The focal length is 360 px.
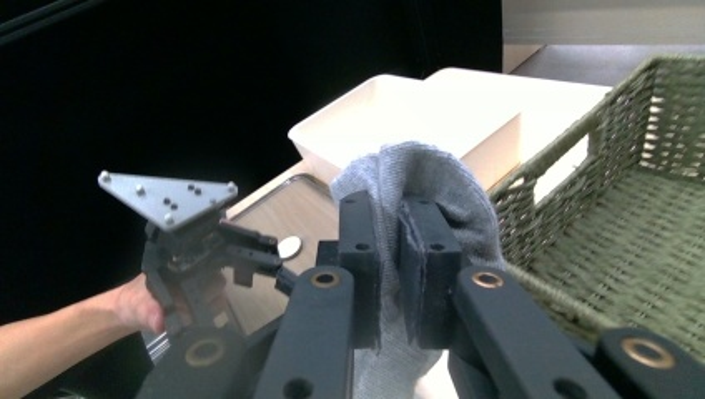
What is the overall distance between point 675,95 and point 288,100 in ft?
3.983

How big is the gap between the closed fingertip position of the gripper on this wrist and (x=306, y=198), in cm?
43.5

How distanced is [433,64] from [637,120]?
1.322m

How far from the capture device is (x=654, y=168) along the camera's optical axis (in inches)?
14.00

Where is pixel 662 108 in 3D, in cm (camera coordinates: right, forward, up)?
(28.2, 32.5, 8.1)

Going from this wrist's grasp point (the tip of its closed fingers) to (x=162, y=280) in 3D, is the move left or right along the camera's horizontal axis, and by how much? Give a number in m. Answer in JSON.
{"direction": "left", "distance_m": 0.151}

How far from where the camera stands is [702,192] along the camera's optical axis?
0.320 metres

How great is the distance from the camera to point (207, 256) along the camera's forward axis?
290 mm

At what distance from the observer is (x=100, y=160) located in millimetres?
1128

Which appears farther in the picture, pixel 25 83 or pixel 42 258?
pixel 42 258

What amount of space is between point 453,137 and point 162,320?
0.424m

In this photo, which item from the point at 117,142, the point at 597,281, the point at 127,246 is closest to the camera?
the point at 597,281

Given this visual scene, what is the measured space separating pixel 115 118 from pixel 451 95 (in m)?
1.065

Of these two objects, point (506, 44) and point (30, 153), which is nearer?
point (30, 153)

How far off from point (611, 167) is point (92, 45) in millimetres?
1252

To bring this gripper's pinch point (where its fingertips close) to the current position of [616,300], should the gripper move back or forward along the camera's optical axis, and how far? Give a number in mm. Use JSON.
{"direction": "forward", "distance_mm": 164}

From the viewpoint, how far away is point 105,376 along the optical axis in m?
0.455

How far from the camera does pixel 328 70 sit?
1405mm

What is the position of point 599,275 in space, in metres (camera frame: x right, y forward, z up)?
(0.204, 0.295, -0.064)

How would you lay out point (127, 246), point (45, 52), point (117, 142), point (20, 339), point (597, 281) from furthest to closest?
point (127, 246) > point (117, 142) > point (45, 52) > point (20, 339) > point (597, 281)

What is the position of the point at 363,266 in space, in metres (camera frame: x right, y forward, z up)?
(0.002, 0.077, -0.015)

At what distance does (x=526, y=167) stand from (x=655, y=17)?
1.483m

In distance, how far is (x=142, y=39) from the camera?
1.064 m

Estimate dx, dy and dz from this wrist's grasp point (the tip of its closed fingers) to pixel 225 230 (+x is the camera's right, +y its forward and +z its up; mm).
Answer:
(-119, 201, -21)

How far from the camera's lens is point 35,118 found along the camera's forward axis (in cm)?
100.8

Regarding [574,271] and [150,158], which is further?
[150,158]

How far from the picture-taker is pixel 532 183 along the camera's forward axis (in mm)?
268
